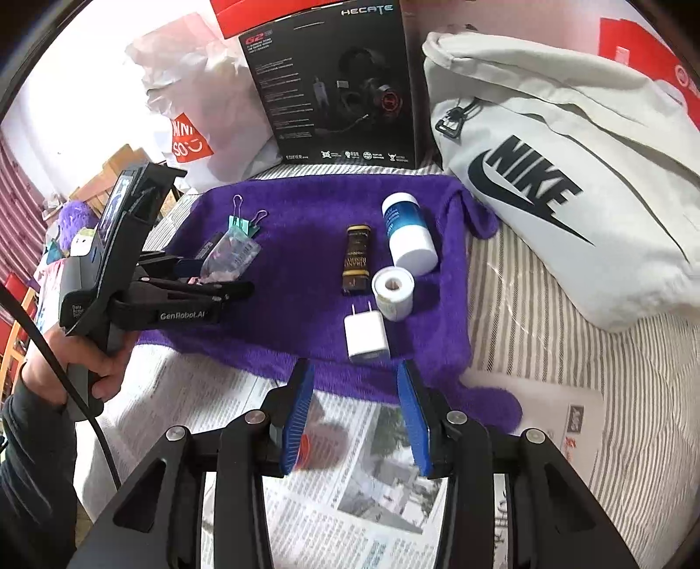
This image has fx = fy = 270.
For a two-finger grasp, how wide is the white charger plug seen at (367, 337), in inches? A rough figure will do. 1 in
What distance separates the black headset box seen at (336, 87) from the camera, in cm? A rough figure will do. 25 cm
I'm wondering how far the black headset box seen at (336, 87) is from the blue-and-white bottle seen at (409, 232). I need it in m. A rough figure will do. 0.21 m
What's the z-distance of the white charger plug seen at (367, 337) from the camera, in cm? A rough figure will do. 17 cm
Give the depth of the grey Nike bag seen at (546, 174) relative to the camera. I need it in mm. 153 mm
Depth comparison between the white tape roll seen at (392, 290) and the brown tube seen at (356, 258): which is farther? the brown tube
